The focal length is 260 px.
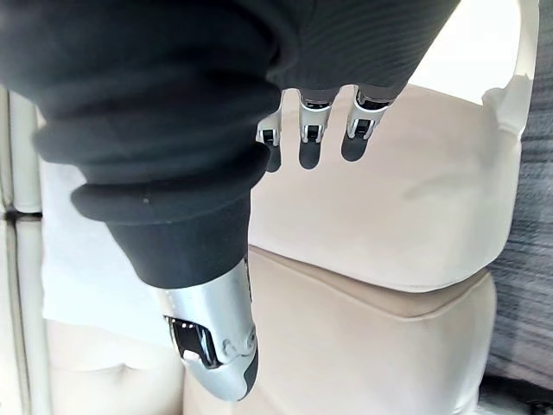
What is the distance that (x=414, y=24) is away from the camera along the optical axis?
63mm

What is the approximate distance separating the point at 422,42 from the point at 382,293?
0.279 m

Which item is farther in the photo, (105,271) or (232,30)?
(105,271)

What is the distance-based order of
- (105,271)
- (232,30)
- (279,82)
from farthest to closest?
(105,271)
(279,82)
(232,30)

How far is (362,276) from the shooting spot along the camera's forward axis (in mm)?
314

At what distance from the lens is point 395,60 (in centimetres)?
7.5

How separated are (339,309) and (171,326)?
0.893 feet

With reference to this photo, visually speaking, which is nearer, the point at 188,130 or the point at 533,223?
the point at 188,130

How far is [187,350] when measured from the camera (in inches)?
3.19

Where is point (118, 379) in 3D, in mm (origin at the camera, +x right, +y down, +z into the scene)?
(-411, 440, 701)

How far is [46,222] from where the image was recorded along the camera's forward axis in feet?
1.968

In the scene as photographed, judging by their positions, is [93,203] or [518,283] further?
[518,283]

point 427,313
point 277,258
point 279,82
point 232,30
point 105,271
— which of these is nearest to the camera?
point 232,30

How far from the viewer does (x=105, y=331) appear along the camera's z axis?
0.668 metres

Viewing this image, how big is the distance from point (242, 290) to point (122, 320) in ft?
2.385

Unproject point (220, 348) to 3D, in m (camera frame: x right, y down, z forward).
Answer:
(-0.015, 0.041, 0.082)

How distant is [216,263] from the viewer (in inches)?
2.79

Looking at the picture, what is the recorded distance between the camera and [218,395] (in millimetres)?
91

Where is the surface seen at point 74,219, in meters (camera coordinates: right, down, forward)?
(-0.461, 0.003, 0.610)

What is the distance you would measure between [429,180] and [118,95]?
0.981 feet

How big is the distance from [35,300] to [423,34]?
84.9cm

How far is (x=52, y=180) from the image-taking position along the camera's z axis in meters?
0.594

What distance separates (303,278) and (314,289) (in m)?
0.022
